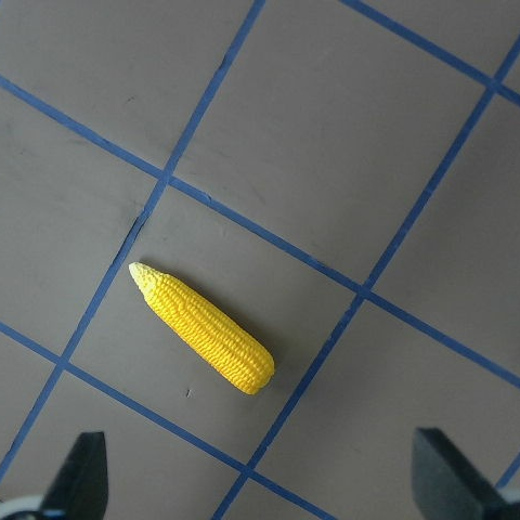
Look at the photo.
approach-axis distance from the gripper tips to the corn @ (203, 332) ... 13 in.
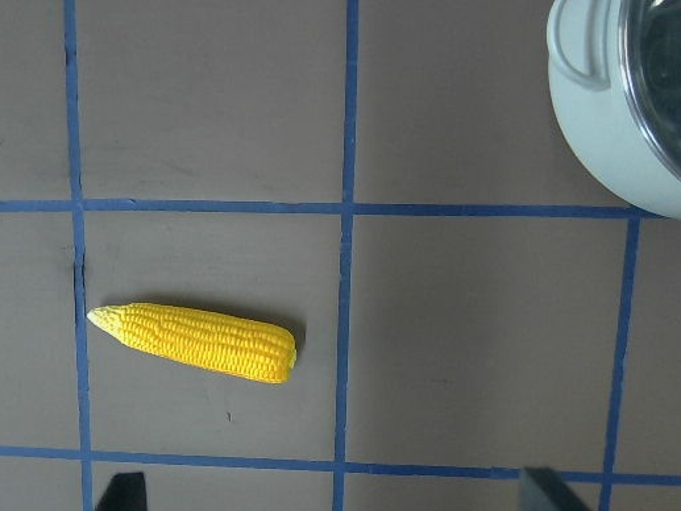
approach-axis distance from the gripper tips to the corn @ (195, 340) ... 14 in.
